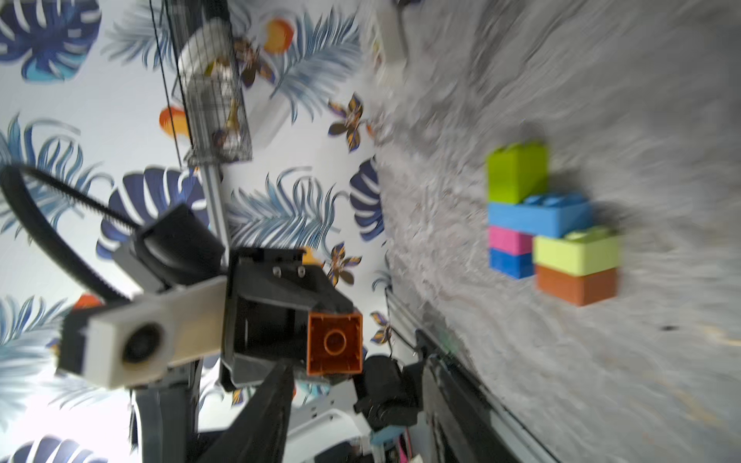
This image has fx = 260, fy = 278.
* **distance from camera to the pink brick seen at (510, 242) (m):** 0.22
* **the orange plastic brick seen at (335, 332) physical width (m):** 0.03
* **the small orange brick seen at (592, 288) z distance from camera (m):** 0.17
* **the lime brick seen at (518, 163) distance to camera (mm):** 201
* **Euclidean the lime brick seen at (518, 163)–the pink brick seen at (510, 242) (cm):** 6
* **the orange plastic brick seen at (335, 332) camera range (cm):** 15
